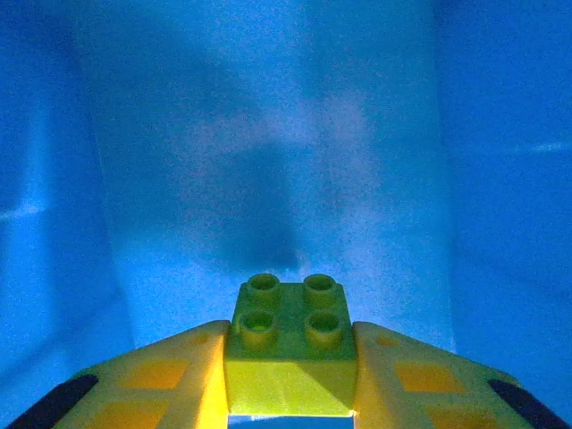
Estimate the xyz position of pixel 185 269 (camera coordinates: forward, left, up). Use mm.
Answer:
(130, 38, -21)

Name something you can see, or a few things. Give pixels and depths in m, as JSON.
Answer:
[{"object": "tray", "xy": [268, 134], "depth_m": 0.124}]

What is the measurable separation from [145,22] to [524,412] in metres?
0.140

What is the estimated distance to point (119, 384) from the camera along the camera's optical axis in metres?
0.061

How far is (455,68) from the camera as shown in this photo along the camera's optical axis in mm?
115

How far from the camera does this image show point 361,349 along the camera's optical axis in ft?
0.245

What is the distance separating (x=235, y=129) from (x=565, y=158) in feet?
0.312

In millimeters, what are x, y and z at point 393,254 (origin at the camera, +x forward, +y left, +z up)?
(132, -41, -15)

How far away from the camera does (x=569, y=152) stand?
0.080 metres

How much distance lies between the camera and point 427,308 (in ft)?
0.444

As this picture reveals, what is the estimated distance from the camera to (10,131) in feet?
0.298

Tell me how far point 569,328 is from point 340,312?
57 millimetres

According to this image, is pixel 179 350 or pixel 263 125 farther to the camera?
pixel 263 125

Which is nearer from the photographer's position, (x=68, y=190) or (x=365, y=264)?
(x=68, y=190)

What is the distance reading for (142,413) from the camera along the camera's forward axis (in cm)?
5.7

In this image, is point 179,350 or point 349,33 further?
point 349,33

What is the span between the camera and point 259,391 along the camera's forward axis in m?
0.082

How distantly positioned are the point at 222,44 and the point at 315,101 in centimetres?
3.7
